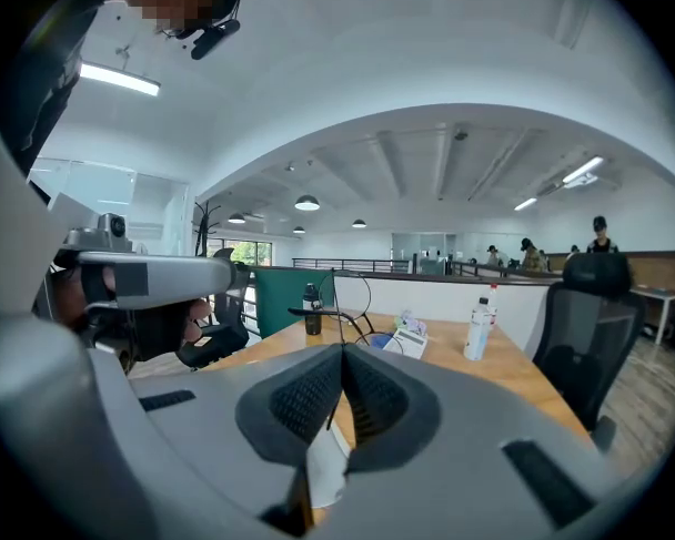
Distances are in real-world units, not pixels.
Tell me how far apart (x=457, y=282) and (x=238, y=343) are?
162.0 cm

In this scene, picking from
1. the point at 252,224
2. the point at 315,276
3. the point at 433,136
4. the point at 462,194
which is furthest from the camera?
the point at 252,224

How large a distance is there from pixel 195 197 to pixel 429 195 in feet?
19.97

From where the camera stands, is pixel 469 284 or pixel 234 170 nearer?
pixel 469 284

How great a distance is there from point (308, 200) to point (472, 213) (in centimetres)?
487.8

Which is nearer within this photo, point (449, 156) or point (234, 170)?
point (234, 170)

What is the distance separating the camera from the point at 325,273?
3.608 feet

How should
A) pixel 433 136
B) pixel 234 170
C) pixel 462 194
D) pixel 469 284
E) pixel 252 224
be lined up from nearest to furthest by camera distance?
1. pixel 469 284
2. pixel 234 170
3. pixel 433 136
4. pixel 462 194
5. pixel 252 224

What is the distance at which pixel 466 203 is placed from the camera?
4.19m

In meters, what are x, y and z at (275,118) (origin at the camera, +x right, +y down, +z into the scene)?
(-0.655, -1.567, 1.308)

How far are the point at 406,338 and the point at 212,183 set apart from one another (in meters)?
2.89

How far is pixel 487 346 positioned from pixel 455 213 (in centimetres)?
539.9

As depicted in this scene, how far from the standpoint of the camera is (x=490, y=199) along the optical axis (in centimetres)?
379.2

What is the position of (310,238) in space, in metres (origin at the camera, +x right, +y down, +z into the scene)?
(-1.121, -1.274, 6.753)

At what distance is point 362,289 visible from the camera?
3.232 ft

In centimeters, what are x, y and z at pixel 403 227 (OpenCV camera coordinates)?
(218.7, -139.4, 520.8)

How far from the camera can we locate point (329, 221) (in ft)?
20.93

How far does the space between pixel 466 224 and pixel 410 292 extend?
5195 mm

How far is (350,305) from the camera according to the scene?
103.0cm

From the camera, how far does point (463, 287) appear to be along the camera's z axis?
73.1 cm

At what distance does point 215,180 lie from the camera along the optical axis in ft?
6.17

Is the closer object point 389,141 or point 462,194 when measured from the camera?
point 389,141

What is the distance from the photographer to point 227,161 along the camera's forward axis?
1.74 metres
